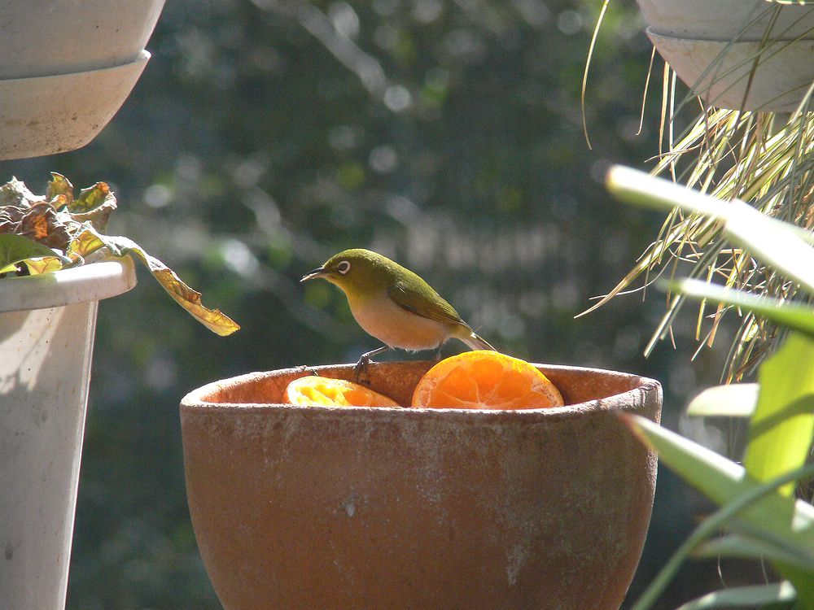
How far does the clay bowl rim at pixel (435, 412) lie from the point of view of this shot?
79.5 cm
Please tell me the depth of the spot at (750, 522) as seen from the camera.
61.5 cm
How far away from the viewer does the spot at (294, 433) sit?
80.6 cm
